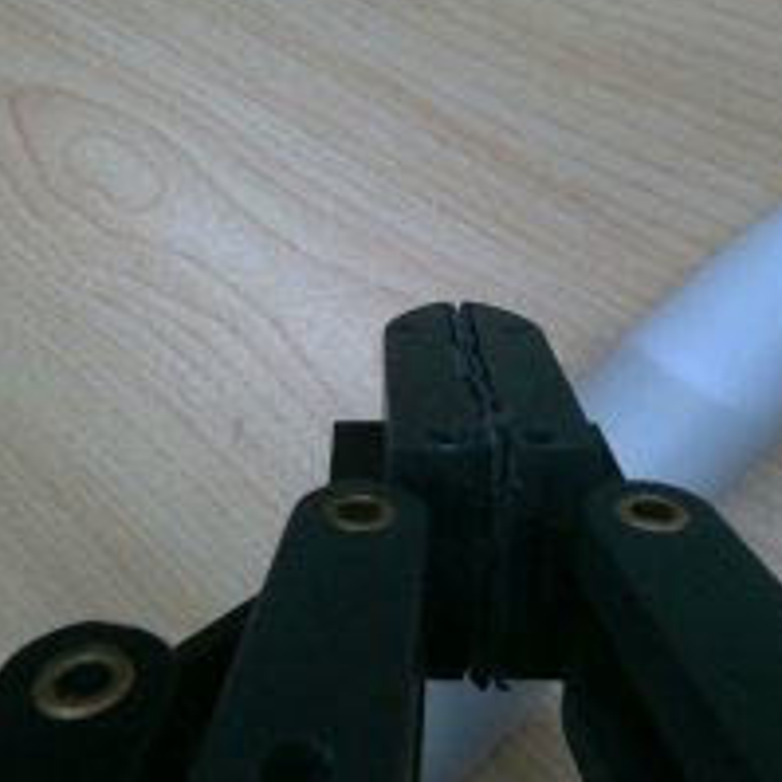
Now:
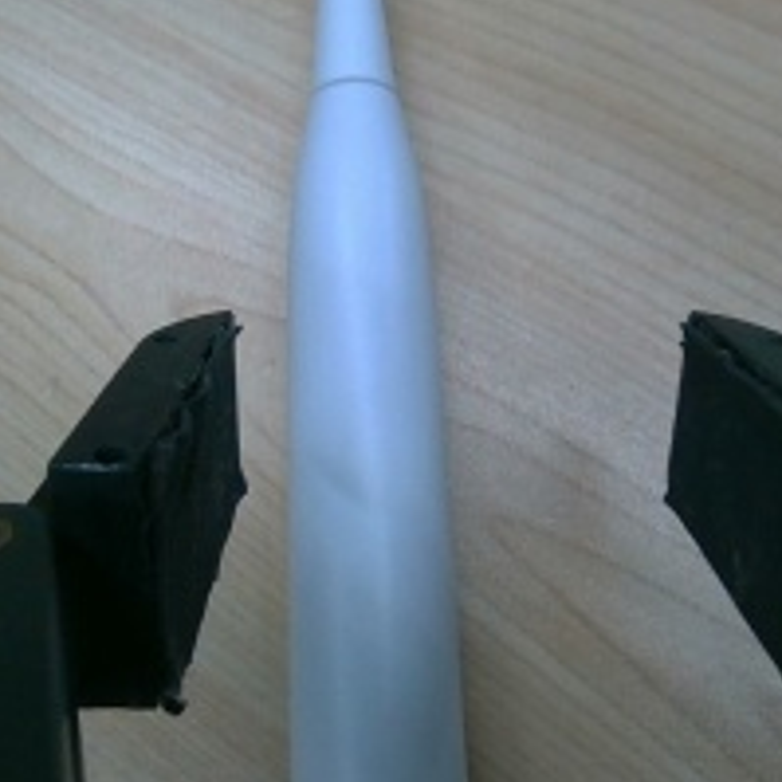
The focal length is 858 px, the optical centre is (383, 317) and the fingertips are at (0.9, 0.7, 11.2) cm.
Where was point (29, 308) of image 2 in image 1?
[216, 345]
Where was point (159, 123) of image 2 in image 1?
[368, 163]
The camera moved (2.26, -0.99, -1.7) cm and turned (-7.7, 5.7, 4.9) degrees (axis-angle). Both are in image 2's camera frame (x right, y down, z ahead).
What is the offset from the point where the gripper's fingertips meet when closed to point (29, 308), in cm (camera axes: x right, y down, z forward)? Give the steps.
Match in image 1: (216, 345)
Lens distortion: small
Corrected for the turn = (216, 345) rotated by (7.7, -5.7, -4.9) degrees = (123, 247)
Parallax in x = 123 - 29 = 94 px
Pixels from centre = 123 - 383 = -260 px
Depth = (focal length * move right - pixels from centre * move ahead) / parallax = (858 * 2.26 - (-260) * (-1.7)) / 94 = (1939.08 - 442) / 94 = 1497.08 / 94 = 15.9 cm
Right of the camera = (x - centre x) * depth / focal length = (29 - 383) * 15.9 / 858 = -6.6 cm
Down from the camera = (y - centre y) * depth / focal length = (308 - 317) * 15.9 / 858 = -0.2 cm
From the fingertips = (right, down, depth) - fingertips = (-6.6, -0.2, 15.9) - (0.9, 0.7, 11.2) = (-7.5, -0.9, 4.7) cm
Is that point where the fingertips would close? no
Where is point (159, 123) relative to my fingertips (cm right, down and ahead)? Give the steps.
Match in image 1: (368, 163)
Lens distortion: small
Corrected for the turn = (368, 163) rotated by (7.7, -5.7, -4.9) degrees = (261, 44)
Parallax in x = 261 - 159 = 102 px
Pixels from centre = 261 - 383 = -122 px
Depth = (focal length * move right - pixels from centre * move ahead) / parallax = (858 * 2.26 - (-122) * (-1.7)) / 102 = (1939.08 - 207.4) / 102 = 1731.68 / 102 = 17.0 cm
Right of the camera = (x - centre x) * depth / focal length = (159 - 383) * 17.0 / 858 = -4.4 cm
Down from the camera = (y - centre y) * depth / focal length = (123 - 317) * 17.0 / 858 = -3.8 cm
From the fingertips = (right, down, depth) - fingertips = (-4.4, -3.8, 17.0) - (0.9, 0.7, 11.2) = (-5.3, -4.5, 5.8) cm
Is that point where the fingertips would close? no
